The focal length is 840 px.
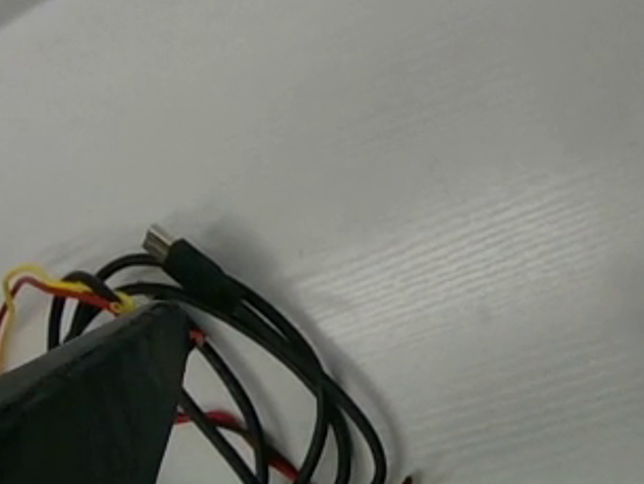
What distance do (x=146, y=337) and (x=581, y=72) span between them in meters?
0.207

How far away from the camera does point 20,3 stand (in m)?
0.430

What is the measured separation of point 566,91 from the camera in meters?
0.291

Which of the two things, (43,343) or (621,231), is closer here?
(621,231)

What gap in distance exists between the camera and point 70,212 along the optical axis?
16.35 inches

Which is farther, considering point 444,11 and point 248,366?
point 248,366

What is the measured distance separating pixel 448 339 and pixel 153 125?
0.552 ft

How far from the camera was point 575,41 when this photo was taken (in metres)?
0.289

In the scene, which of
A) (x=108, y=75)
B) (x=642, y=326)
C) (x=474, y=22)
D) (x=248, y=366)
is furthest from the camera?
(x=108, y=75)

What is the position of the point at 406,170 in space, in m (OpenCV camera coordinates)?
(0.033, -0.028, 0.324)

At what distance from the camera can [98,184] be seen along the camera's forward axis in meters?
0.406

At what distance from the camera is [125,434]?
0.423ft

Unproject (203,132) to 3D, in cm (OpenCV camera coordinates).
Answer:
(-5.0, -4.8, 37.4)

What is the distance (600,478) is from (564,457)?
1.4cm

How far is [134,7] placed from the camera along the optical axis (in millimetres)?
393

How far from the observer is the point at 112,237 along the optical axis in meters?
0.401

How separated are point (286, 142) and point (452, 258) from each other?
3.48 inches

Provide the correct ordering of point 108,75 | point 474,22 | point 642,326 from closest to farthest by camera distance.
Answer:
point 642,326 → point 474,22 → point 108,75

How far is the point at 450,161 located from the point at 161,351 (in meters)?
0.193

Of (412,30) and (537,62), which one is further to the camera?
(412,30)

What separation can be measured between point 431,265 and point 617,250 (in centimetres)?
7.2

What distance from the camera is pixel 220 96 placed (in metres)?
0.369

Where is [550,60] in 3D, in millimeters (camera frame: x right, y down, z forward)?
(83, -66, 294)
